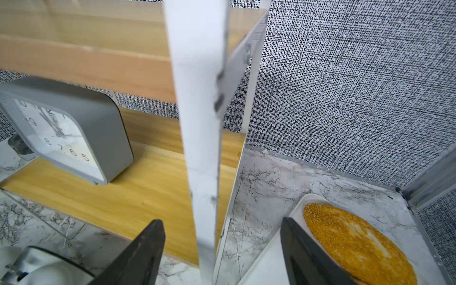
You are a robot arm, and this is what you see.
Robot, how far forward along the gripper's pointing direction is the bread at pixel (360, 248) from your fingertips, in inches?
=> 3.8 inches.
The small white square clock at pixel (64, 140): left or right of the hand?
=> Left.
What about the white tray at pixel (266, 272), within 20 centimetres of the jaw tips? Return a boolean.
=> False
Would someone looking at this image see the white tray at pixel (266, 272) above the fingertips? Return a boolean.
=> False.
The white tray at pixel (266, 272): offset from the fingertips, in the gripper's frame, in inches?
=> 3.0 inches to the right; 9.1 inches down; 3.5 inches forward.
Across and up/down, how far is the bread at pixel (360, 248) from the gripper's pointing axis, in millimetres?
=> 225 millimetres to the right; 180 millimetres down.
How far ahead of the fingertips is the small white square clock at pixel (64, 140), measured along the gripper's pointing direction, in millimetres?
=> 106 millimetres.
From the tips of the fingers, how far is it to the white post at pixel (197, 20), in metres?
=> 0.096 metres.
